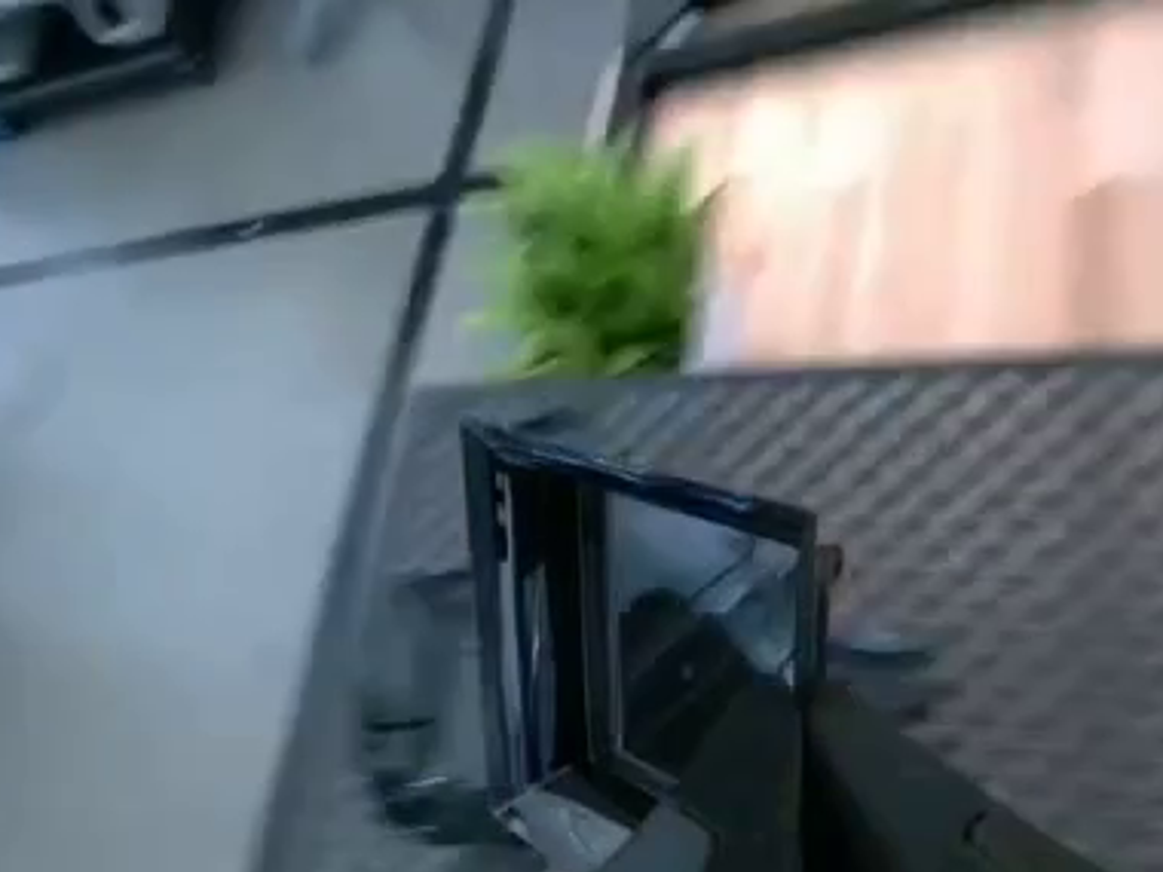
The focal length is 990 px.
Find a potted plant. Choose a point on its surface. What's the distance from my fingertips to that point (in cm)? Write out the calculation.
Where the fingertips would meet: pixel (803, 733), depth ≈ 11.0 cm
Potted plant: pixel (592, 301), depth ≈ 39.8 cm
Ahead = object depth − fingertip depth = 39.8 − 11.0 = 28.8 cm
Right of the fingertips ≈ -5.8 cm
Down from the fingertips ≈ -12.3 cm
Straight-line distance = √(ahead² + right² + down²) = √(28.8² + (-5.8)² + (-12.3)²) = 31.8 cm
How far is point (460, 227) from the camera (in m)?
1.97
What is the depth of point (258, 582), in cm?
186.2
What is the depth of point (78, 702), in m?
1.94
